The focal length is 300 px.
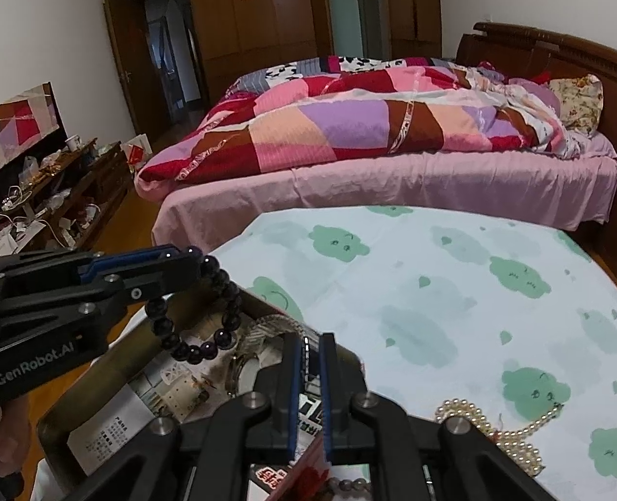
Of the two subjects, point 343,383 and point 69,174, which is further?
point 69,174

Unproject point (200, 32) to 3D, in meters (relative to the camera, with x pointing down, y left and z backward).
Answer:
(-2.232, 1.076, -2.265)

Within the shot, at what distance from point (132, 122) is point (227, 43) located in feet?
4.31

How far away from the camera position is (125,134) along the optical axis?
2.50m

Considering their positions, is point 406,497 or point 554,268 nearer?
point 406,497

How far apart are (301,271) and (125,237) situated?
163.5cm

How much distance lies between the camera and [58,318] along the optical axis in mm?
71

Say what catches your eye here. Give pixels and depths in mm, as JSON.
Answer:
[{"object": "tin", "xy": [87, 401], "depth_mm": 154}]

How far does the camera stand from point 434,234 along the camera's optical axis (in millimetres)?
294

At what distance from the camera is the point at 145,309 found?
13.9cm

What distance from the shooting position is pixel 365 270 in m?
0.27

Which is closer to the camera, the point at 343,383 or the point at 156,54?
the point at 343,383

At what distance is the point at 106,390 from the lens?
0.17 m

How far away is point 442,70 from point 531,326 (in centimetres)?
134.4

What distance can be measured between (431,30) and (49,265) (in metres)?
3.66

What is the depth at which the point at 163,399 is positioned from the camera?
183mm

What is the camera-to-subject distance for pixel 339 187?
76.8 centimetres

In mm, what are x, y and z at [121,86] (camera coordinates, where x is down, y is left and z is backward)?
(-1780, 1958, -2336)
